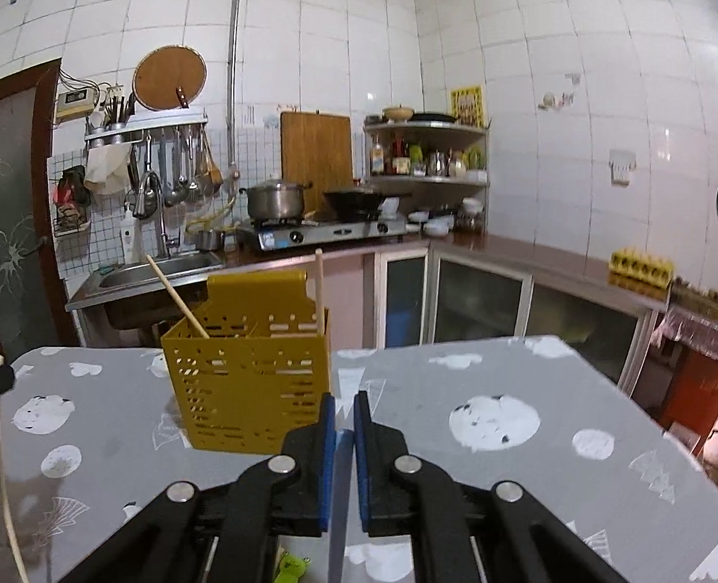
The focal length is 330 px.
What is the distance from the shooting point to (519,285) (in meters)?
1.185

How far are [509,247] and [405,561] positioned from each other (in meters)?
1.509

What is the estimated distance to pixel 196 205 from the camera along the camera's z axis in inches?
54.30

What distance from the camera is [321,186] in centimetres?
174.8

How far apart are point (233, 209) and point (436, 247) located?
39.23 inches

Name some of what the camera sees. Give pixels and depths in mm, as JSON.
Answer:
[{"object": "blue-handled utensil", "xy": [341, 477], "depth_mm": 103}]

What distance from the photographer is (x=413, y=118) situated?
1.682 meters

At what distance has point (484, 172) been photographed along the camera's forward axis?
1.756m

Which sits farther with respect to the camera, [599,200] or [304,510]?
[599,200]

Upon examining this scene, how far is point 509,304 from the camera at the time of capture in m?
1.250

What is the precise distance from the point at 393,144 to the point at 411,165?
0.558 feet

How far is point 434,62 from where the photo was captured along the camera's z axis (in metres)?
1.855

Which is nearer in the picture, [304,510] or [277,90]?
[304,510]

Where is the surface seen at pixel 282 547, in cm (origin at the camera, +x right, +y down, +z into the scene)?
(-5.5, 18.9, 18.5)

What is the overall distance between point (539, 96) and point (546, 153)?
33.3cm

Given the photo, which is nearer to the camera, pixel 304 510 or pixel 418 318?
pixel 304 510

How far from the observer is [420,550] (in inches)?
1.77

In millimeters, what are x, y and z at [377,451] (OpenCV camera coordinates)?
(5, 42, 79)
